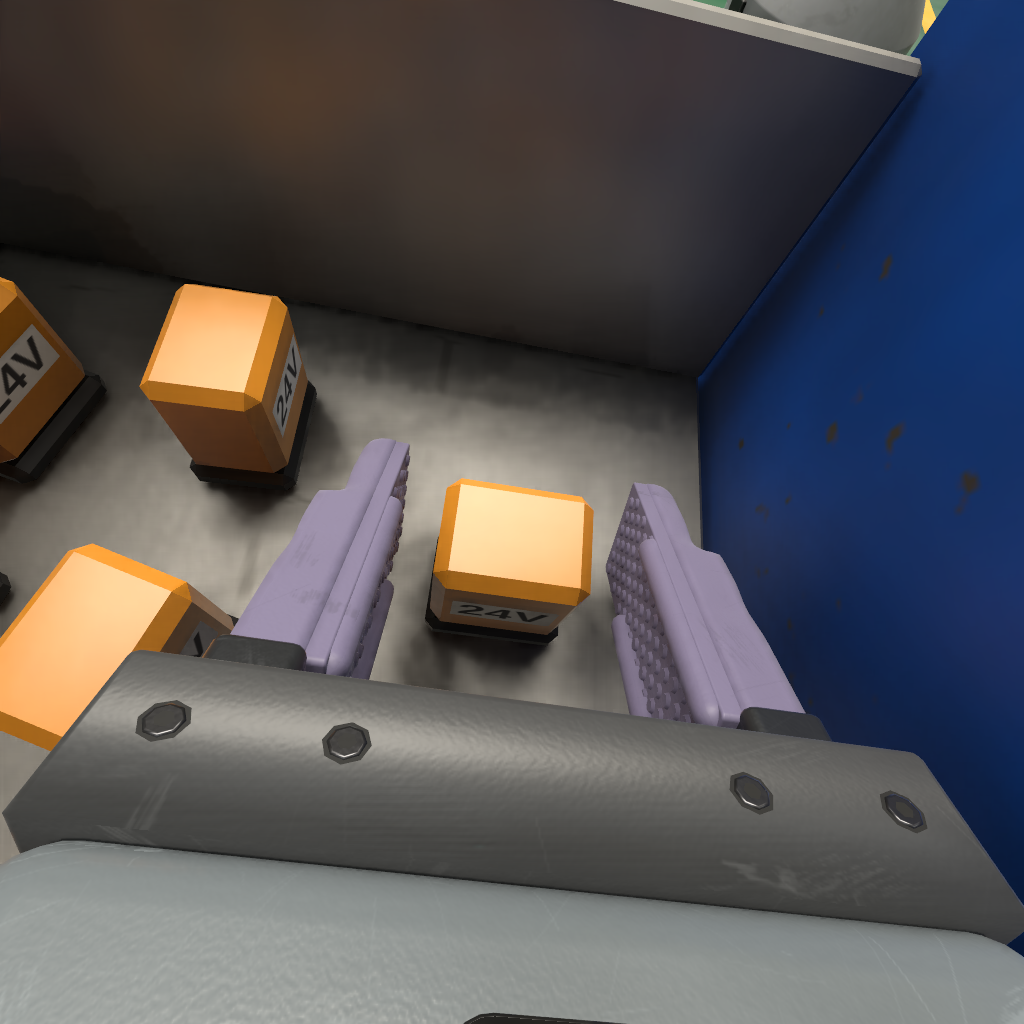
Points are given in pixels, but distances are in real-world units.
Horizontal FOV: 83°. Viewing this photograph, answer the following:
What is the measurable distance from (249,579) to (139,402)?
66mm

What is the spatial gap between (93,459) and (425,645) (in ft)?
0.351

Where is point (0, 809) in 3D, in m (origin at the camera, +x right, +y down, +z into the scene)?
(-0.113, 0.066, 0.127)

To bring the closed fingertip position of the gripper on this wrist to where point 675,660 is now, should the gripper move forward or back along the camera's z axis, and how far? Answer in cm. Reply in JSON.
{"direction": "back", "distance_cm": 5.6}

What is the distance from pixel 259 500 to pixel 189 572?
0.026 metres

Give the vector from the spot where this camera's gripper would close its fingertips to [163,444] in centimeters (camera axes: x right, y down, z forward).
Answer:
(-10.1, -1.9, 1.3)

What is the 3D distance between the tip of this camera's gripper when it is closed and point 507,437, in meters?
0.039

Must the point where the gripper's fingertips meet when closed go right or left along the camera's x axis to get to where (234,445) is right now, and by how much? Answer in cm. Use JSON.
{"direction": "left", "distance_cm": 7.0}

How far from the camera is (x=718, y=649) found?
9.7cm

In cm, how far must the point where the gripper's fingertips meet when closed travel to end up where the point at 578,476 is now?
3.8

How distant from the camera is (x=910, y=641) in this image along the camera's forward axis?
0.099 meters

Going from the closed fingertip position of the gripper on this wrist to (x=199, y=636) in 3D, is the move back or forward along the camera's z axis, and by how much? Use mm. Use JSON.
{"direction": "back", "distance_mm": 34}

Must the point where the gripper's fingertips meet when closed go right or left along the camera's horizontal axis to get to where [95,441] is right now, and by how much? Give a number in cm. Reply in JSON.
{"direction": "left", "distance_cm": 11.9}

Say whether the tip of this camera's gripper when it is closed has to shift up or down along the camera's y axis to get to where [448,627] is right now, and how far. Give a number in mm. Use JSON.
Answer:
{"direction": "down", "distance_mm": 31}

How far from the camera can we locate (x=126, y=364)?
175mm

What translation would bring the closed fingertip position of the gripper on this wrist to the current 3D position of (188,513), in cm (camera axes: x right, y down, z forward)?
(-9.0, 0.1, 0.6)

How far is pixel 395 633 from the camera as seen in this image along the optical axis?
155mm

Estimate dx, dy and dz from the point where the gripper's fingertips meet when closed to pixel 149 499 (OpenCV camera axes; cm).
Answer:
(-10.1, -0.2, 0.6)

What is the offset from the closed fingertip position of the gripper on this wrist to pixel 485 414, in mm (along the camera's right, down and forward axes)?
(-9, -31, 34)

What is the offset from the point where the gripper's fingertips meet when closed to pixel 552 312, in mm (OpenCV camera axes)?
(13, -63, 31)
